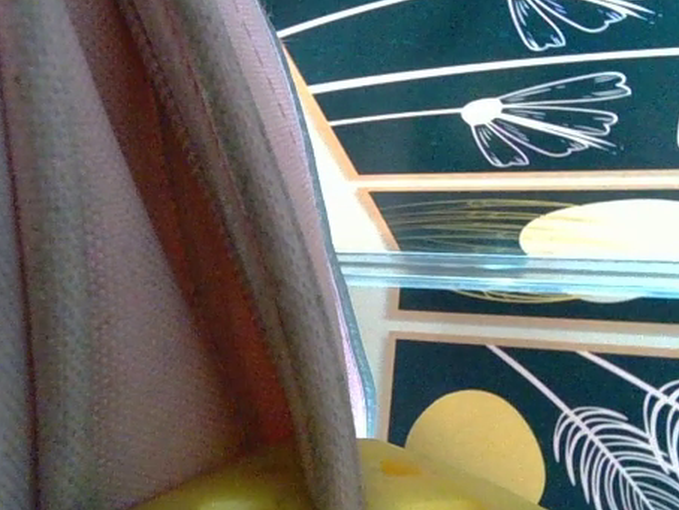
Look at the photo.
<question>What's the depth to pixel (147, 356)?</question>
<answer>79 millimeters</answer>
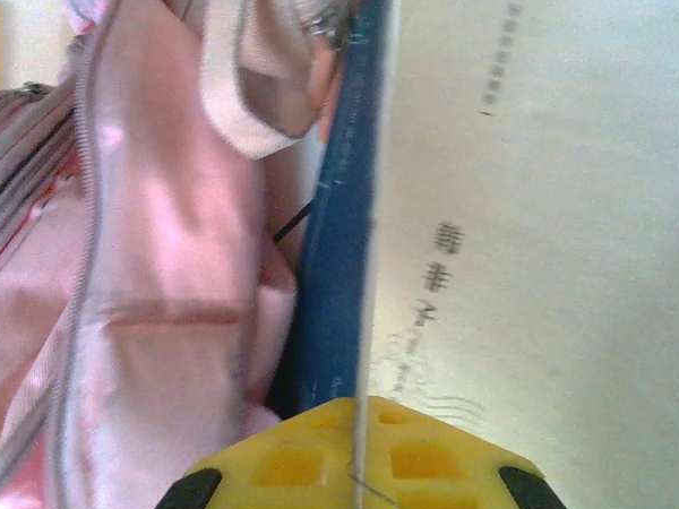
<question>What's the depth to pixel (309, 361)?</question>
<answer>156 millimeters</answer>
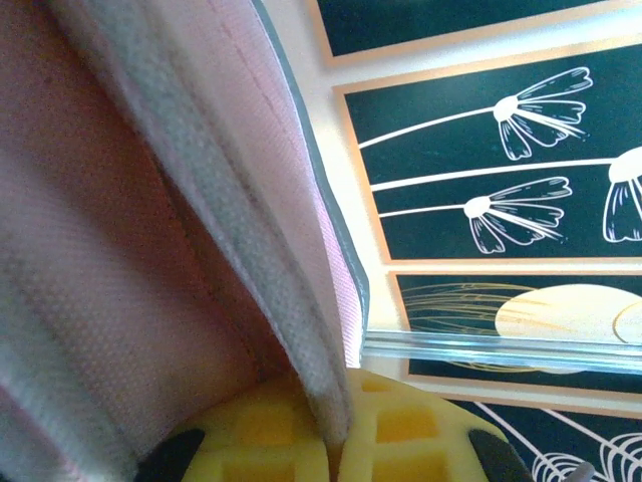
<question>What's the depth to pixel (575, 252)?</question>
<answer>554 millimeters</answer>
